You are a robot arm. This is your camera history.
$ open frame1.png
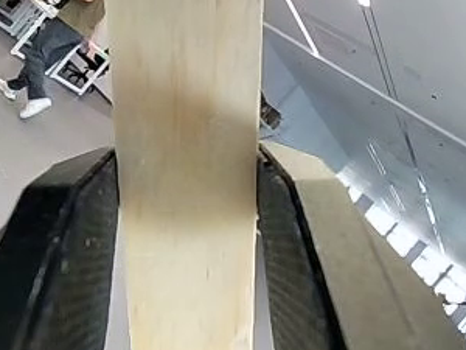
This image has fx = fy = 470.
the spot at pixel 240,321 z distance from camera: 11.4 cm.
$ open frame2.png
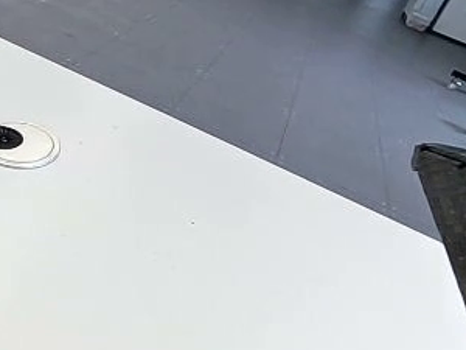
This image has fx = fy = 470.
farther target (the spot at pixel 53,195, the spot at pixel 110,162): The spot at pixel 110,162.
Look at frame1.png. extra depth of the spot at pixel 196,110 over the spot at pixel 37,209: 2.2 cm.
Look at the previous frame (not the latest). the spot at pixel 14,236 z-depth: 6.3 cm.
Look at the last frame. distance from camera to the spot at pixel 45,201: 30.8 cm.
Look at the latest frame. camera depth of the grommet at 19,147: 33.6 cm.
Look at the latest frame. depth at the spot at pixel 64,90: 41.4 cm.
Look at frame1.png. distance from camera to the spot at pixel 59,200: 7.2 cm.
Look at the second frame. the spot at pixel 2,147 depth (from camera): 32.9 cm.
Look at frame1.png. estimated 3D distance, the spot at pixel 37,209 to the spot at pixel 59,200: 0.4 cm.
